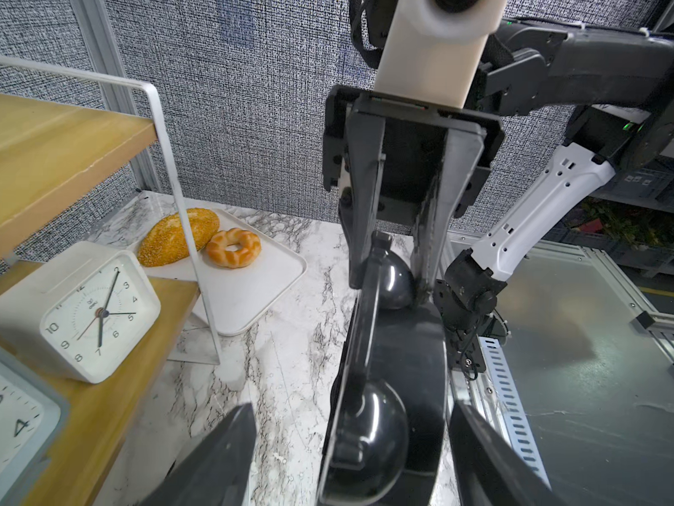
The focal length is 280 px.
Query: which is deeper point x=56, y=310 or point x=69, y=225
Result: point x=69, y=225
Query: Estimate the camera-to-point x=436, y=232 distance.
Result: 127 millimeters
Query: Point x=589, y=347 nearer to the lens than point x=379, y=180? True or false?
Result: false
